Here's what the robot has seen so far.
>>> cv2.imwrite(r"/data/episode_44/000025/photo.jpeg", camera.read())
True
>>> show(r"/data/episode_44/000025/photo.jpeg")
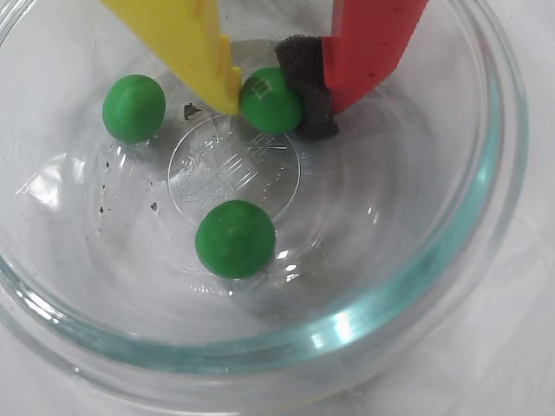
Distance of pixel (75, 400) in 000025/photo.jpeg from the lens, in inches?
Roughly 4.4 inches from the viewpoint.
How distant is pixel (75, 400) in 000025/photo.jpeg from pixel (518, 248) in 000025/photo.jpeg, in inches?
It's about 9.9 inches.
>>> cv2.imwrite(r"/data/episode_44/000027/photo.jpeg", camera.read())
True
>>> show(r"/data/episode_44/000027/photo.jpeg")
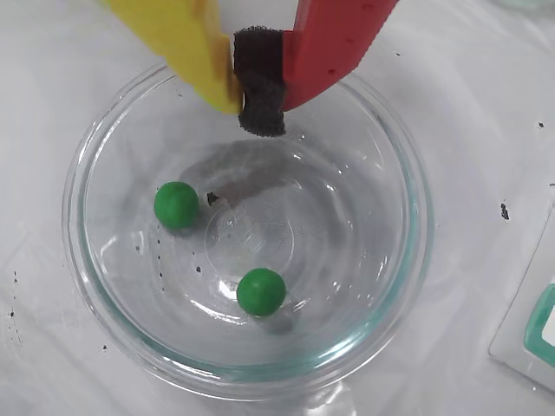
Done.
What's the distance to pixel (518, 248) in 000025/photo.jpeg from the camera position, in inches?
4.3 inches, roughly.
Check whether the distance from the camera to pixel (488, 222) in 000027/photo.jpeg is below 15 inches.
Yes.
